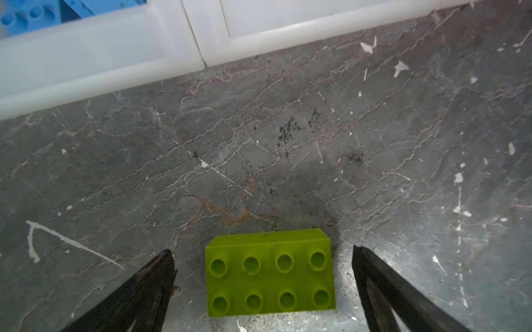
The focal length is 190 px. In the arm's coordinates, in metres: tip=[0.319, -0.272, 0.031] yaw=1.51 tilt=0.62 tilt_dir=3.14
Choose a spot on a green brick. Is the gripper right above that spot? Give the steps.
Green brick: pixel (268, 271)
Where the gripper would land: (264, 264)
Error right in the picture ≈ 0.002 m
Error up in the picture ≈ -0.003 m
Picture right, in the arm's axes = (cos(yaw), sin(yaw)) = (cos(1.51), sin(1.51)) = (0.061, 0.998)
Picture up, in the arm's axes = (-sin(yaw), cos(yaw)) = (-0.998, 0.061)
Move = error right · picture right + error up · picture up = 0.002 · (0.061, 0.998) + (-0.003) · (-0.998, 0.061) = (0.003, 0.002) m
New position = tip + move = (0.319, -0.272) + (0.003, 0.002) = (0.322, -0.270) m
Length of the move = √(0.003² + 0.002²) = 0.004 m
Lined up (within 0.02 m)? 0.004 < 0.02, so yes
